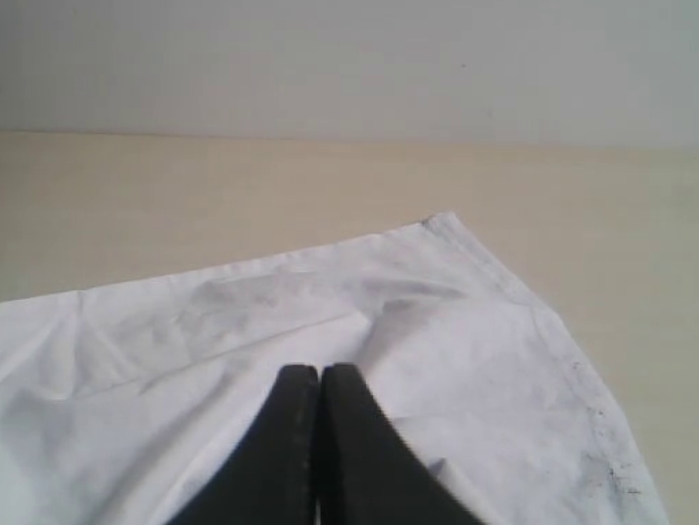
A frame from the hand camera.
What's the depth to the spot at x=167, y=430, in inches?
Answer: approx. 13.6 in
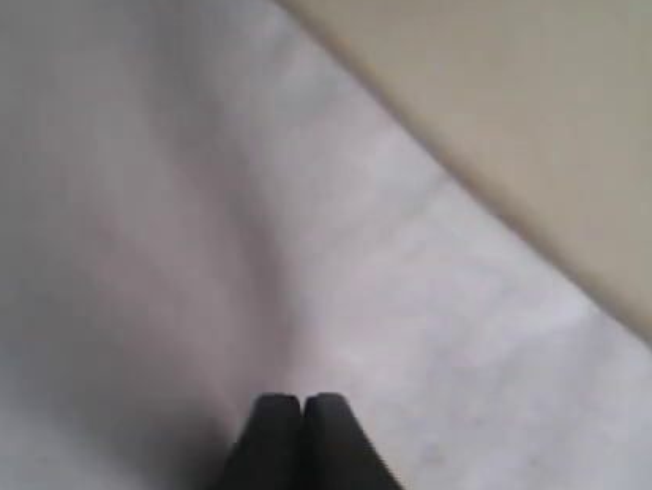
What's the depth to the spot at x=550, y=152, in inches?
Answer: approx. 6.2 in
